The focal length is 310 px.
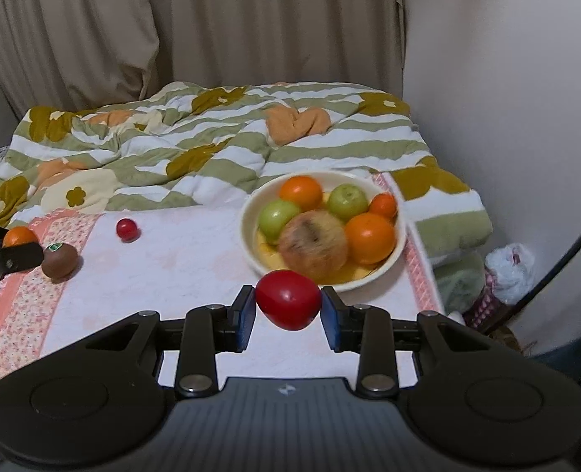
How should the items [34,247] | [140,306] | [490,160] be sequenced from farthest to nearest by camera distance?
[490,160], [140,306], [34,247]

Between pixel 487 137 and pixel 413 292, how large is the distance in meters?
0.684

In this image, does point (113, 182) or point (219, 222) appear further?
point (113, 182)

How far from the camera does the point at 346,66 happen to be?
1.349 metres

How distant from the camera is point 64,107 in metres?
1.206

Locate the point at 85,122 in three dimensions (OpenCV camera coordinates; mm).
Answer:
(-795, -429, 952)

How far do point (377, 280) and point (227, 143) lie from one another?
0.653 m

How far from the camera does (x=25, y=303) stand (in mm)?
321

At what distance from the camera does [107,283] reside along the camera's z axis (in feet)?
1.149

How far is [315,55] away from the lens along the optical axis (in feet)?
4.223

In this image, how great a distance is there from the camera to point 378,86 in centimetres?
139.1

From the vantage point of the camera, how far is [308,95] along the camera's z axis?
1.145 m

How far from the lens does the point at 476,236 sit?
1.730 ft

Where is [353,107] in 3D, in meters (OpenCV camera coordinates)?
(0.221, -0.447, 1.007)

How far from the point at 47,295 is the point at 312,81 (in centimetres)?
141.8

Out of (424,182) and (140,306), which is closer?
(140,306)

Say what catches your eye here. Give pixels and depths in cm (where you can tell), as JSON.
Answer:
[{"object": "white wall", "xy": [510, 88], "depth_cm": 57.2}, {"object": "brown kiwi", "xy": [59, 260], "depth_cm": 33.8}, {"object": "plastic bag", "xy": [510, 274], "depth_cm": 61.7}, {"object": "black cable", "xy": [569, 255]}, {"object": "red tomato", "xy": [289, 299], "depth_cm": 12.9}, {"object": "striped flowered quilt", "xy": [198, 147]}]

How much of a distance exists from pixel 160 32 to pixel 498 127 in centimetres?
138.3
